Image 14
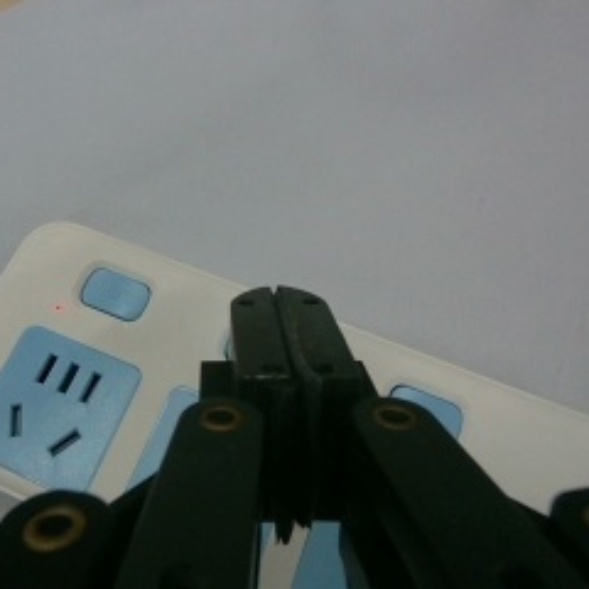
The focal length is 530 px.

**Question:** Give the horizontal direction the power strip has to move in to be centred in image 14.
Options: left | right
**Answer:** right

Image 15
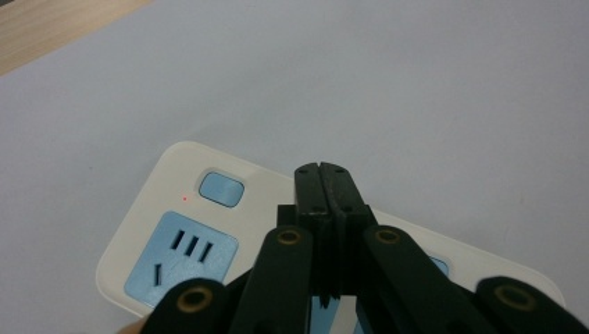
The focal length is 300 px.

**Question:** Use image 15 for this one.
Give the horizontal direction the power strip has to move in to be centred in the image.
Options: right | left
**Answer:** right

